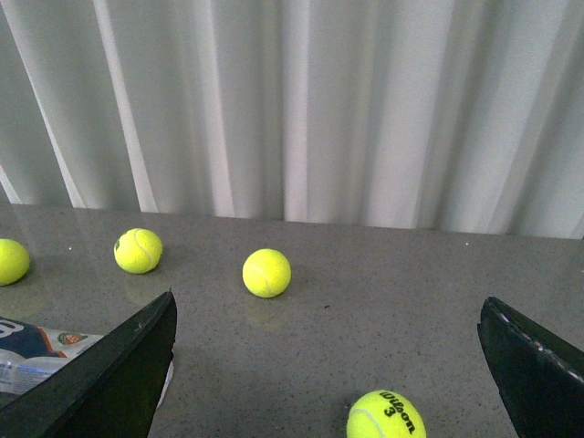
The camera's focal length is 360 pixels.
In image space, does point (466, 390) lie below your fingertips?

yes

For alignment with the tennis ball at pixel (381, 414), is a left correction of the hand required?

no

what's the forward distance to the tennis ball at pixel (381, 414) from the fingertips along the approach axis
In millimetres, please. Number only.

111

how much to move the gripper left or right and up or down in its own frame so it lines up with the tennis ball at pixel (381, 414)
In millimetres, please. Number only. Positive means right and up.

69, -229

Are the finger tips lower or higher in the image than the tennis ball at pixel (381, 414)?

higher

